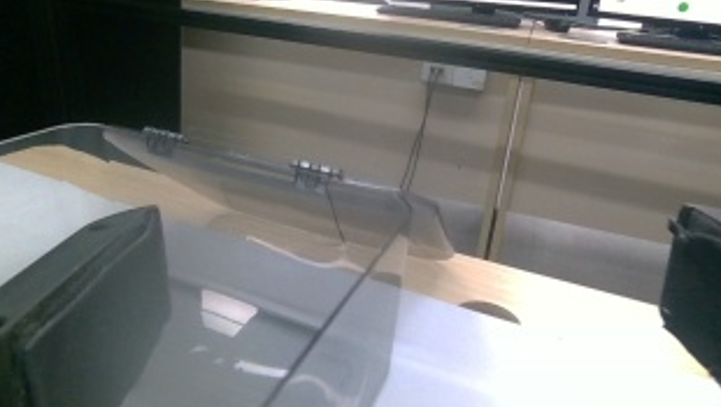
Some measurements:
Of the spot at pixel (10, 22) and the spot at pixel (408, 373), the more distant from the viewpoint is the spot at pixel (10, 22).
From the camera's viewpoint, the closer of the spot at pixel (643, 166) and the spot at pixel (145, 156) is the spot at pixel (145, 156).
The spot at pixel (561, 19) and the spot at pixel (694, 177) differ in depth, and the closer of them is the spot at pixel (694, 177).
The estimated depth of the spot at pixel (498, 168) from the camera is 143 centimetres.
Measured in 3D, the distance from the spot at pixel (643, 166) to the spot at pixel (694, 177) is 12 centimetres.
